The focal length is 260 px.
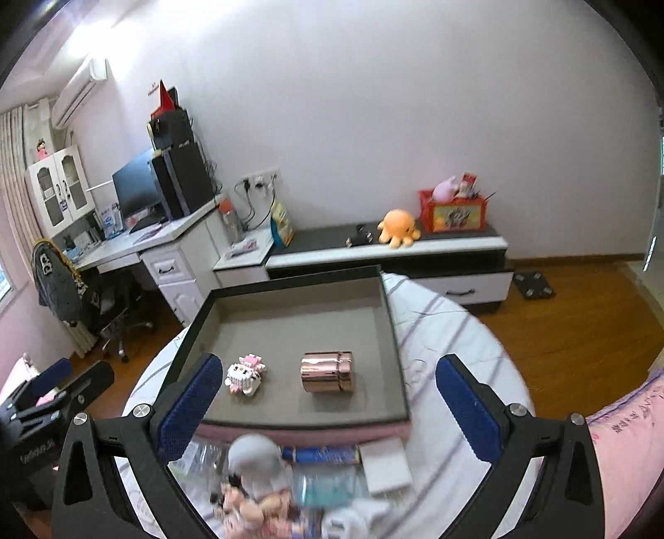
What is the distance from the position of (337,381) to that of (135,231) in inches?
68.13

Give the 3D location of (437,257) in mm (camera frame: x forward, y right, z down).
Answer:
(1080, 496, -121)

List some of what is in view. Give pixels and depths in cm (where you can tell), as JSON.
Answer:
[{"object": "white box", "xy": [383, 464], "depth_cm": 18.0}, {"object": "rose-gold metal tin", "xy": [326, 370], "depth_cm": 25.0}, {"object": "dark-rimmed tray", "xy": [299, 423]}, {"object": "plush toy", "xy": [257, 460], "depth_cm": 17.1}]

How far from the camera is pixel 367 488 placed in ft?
0.582

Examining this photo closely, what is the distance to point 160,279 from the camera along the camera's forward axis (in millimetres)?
1128

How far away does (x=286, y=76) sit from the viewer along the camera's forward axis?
0.965 m

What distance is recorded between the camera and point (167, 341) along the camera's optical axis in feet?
4.930

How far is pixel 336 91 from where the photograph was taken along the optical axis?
99.9 centimetres

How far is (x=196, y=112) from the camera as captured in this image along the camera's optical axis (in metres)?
1.089

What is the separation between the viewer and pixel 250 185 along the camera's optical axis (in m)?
1.340

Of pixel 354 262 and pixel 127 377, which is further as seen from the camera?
pixel 127 377

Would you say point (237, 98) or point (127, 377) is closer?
point (237, 98)

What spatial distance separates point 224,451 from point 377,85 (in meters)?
1.417

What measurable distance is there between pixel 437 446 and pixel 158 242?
1.256m

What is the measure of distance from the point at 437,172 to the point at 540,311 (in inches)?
38.39

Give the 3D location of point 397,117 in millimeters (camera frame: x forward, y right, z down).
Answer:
(1043, 348, -831)

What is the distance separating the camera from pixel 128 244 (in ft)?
3.683

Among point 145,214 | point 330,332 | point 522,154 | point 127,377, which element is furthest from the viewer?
point 145,214
